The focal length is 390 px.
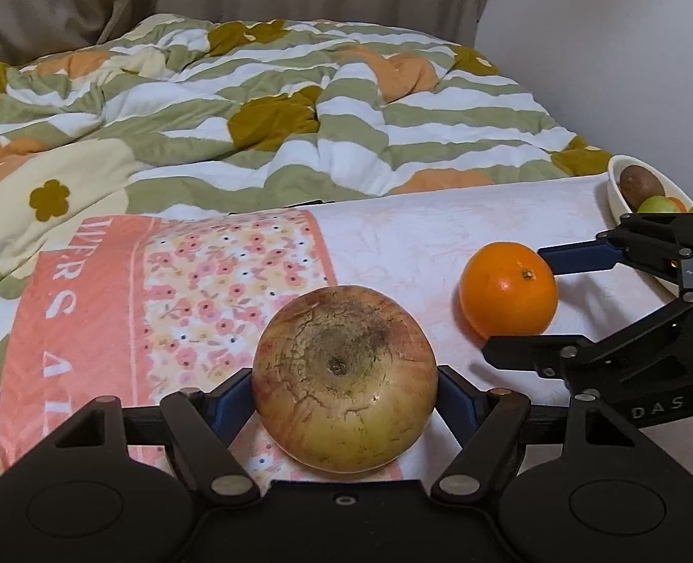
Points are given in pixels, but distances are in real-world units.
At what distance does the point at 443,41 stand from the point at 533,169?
0.723 meters

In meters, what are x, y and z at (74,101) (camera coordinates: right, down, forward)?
(-0.528, -0.352, 0.551)

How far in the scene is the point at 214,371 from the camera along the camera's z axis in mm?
175

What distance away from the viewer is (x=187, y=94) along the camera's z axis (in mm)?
602

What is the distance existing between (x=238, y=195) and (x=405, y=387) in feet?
1.425

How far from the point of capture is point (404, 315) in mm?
137

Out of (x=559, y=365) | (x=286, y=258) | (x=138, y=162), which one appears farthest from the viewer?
(x=138, y=162)

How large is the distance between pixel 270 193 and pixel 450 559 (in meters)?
0.459

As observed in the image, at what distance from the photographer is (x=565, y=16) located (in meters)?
0.772

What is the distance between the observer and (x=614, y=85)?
2.381 ft

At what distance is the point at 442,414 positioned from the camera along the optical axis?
0.128 metres

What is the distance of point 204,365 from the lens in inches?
6.95

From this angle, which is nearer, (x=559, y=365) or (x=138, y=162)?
(x=559, y=365)

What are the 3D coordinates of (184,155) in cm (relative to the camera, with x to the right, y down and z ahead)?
(-24.4, -19.2, 52.8)

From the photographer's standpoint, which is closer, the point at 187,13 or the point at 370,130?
the point at 370,130

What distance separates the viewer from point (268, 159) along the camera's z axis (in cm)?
54.6

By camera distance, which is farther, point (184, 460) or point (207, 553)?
point (184, 460)

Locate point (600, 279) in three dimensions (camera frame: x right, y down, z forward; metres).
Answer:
(0.197, -0.002, 0.254)

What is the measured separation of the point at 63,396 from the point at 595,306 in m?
0.331

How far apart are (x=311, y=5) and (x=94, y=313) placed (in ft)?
4.168

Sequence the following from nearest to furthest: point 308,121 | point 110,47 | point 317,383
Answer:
point 317,383 < point 308,121 < point 110,47

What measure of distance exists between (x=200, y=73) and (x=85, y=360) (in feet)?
2.473

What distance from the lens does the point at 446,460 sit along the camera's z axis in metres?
0.166
